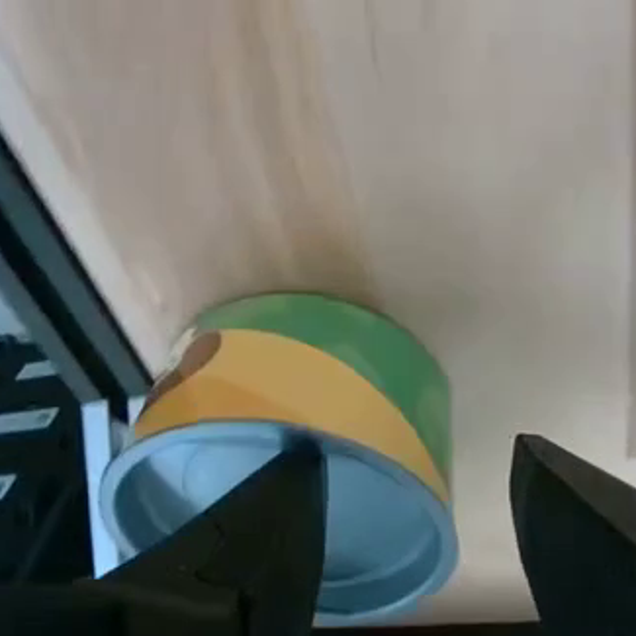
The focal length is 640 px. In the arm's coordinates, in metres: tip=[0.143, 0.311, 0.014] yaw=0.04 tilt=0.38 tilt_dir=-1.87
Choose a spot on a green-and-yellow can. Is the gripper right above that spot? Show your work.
Green-and-yellow can: pixel (296, 363)
Going straight down, the gripper lands at: (425, 462)
Offset right in the image ≈ -0.020 m
Offset up in the image ≈ 0.022 m
Image right, in the arm's axes = (cos(yaw), sin(yaw)) = (cos(0.04), sin(0.04)) = (0.999, 0.040)
Image up, in the arm's axes = (-sin(yaw), cos(yaw)) = (-0.040, 0.999)
Move = offset right × image right + offset up × image up = -0.020 × (0.999, 0.040) + 0.022 × (-0.040, 0.999) = (-0.021, 0.021) m
Goal = tip + move = (0.143, 0.311) + (-0.021, 0.021) = (0.122, 0.332) m
Length of the move = √((-0.021)² + 0.021²) = 0.030 m
Lined up (within 0.02 m)? 0.030 ≥ 0.02, so no
